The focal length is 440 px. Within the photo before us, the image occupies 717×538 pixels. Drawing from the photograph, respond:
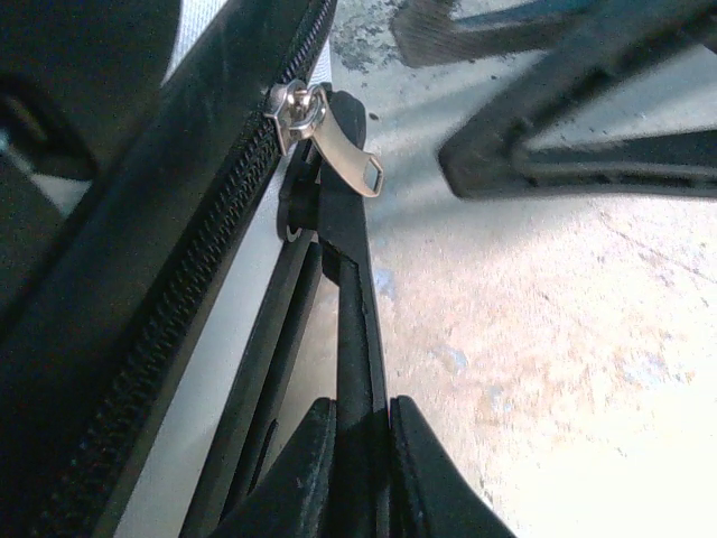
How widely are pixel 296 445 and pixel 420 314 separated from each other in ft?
0.356

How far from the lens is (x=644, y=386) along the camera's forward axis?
15.6 centimetres

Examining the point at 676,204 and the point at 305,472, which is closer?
the point at 305,472

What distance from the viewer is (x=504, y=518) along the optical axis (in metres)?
0.139

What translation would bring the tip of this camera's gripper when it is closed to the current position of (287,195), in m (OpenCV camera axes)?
(-0.020, -0.052, 0.018)

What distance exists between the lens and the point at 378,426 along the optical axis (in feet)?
0.269

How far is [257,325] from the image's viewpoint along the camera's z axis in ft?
0.384

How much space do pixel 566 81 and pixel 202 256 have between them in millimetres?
68

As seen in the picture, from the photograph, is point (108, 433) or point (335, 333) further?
point (335, 333)

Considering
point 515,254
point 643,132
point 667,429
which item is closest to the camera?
point 667,429

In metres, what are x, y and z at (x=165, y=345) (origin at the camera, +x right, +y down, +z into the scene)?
(-0.032, 0.012, 0.071)

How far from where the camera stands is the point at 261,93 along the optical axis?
9.2 cm

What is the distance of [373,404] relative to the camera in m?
0.085

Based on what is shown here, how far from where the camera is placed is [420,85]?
9.27 inches

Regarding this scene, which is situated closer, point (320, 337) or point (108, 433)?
point (108, 433)

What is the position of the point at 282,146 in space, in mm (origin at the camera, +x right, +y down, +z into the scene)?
(-18, -28, 100)

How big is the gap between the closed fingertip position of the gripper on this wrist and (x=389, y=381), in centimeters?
6.7

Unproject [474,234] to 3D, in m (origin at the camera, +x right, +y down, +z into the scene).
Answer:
(0.049, -0.015, 0.189)

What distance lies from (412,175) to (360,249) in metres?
0.115

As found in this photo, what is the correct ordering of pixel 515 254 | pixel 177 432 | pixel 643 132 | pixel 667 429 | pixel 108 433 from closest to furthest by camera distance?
pixel 108 433, pixel 177 432, pixel 667 429, pixel 515 254, pixel 643 132

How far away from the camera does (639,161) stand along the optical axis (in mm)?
81

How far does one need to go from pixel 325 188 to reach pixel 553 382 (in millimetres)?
111

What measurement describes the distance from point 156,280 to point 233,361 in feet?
0.140

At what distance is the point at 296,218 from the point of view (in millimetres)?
117

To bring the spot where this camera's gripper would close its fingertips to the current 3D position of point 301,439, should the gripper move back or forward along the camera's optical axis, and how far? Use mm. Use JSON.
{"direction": "back", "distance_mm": 23}

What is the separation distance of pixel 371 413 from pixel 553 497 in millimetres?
95

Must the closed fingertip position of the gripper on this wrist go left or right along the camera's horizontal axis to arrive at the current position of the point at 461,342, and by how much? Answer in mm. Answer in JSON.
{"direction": "right", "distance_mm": 38}
